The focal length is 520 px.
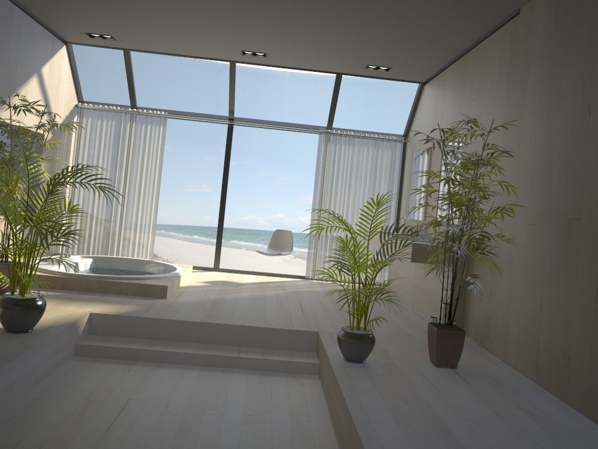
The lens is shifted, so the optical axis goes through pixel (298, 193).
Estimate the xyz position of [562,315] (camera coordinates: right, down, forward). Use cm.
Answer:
(162, 75, 318)

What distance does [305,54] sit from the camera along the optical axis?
19.5 ft

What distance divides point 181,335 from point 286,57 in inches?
138

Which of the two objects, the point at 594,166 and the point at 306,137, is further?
the point at 306,137

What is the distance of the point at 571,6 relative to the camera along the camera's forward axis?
3421mm

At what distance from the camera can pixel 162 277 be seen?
17.5ft

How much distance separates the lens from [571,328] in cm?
308

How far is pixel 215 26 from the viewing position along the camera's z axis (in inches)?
208

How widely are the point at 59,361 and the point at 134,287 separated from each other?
4.55ft

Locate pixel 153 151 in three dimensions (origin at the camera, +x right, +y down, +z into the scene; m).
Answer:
(-1.97, -0.56, 6.99)

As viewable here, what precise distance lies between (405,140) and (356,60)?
5.43 feet

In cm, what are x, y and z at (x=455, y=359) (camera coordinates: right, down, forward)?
(107, 113, 353)

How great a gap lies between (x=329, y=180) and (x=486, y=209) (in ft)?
9.77

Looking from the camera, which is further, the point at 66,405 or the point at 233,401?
the point at 233,401

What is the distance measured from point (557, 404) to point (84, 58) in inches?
612

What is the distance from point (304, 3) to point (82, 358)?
3.36m

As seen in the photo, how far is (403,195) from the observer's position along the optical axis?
23.6 feet

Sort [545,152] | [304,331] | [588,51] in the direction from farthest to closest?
[304,331], [545,152], [588,51]

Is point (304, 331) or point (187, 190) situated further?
point (187, 190)

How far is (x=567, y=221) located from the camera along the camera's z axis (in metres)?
3.22

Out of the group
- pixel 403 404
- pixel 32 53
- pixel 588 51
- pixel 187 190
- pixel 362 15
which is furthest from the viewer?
pixel 187 190

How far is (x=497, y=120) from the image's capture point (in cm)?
439

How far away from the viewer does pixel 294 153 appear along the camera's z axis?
57.4 feet
